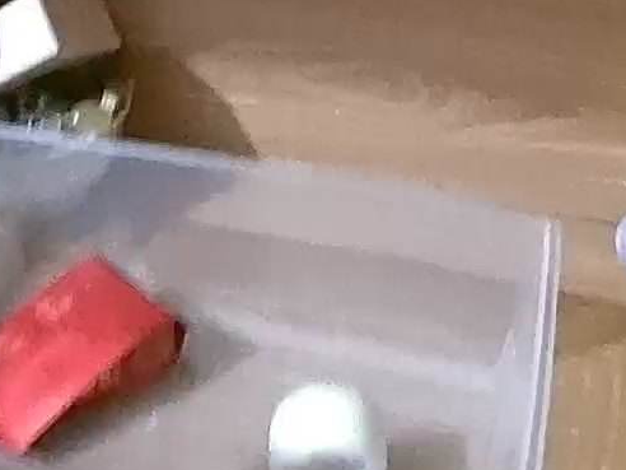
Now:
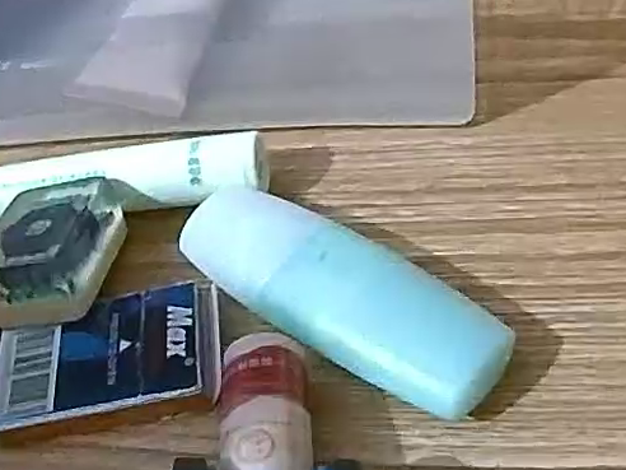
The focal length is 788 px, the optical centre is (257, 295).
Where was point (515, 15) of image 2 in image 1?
out of view
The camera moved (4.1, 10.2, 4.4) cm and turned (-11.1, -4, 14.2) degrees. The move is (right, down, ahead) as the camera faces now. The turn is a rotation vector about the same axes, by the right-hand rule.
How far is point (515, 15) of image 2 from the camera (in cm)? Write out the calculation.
Same point in image 1: out of view, so can't triangulate
Depth ≈ 20.4 cm
